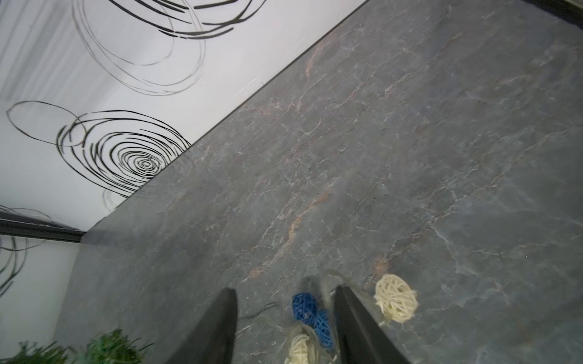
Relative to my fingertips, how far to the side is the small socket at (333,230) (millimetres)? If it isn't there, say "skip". skip
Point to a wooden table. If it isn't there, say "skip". skip
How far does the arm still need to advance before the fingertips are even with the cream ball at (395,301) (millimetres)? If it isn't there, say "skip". around 60 millimetres
